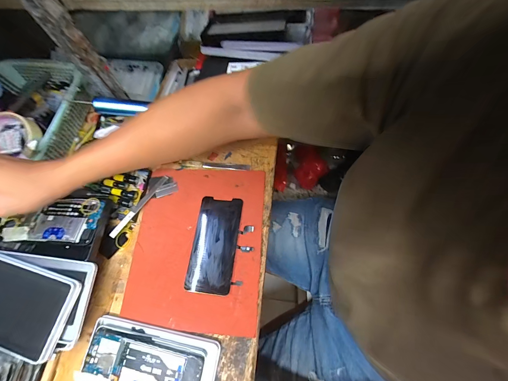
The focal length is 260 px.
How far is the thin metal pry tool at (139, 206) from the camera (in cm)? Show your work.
Edges: (164, 176), (109, 236)
Real span across the line of sight ≈ 14.0 cm
Span in the image = sqrt((164 - 109)^2 + (236 - 176)^2) = 81 px
Depth = focal length * real span / span in the image = 260 * 14.0 / 81 = 44.9 cm
